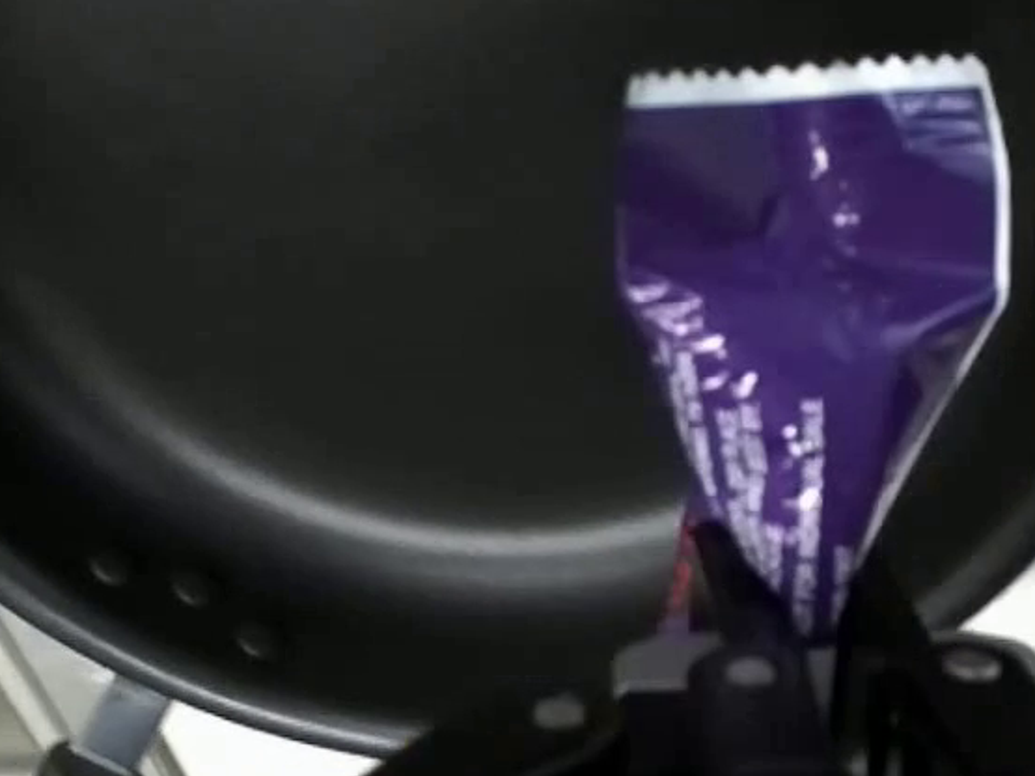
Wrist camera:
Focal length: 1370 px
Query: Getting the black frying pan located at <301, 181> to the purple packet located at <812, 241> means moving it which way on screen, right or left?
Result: right
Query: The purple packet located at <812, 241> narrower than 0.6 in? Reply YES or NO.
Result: NO
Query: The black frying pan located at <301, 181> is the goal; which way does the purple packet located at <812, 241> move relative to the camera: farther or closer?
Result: farther
